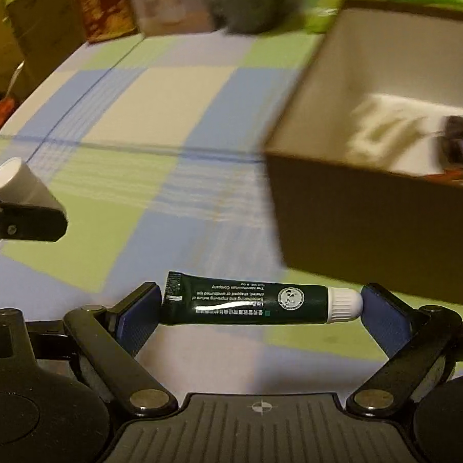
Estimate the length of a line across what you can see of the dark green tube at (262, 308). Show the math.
True span ≈ 1.6 cm
Edge pixels: (261, 325), (265, 282)
Apparent span = √((265 − 261)² + (325 − 282)²) = 43 px
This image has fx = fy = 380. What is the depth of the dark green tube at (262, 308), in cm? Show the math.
Distance from the camera = focal length × true span / apparent span = 380 × 1.6 / 43 = 14.1 cm
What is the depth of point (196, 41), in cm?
56.9
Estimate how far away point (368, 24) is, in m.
0.353
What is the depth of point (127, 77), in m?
0.525
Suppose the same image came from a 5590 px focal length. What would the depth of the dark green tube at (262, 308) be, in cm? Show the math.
Distance from the camera = focal length × true span / apparent span = 5590 × 1.6 / 43 = 208.0 cm
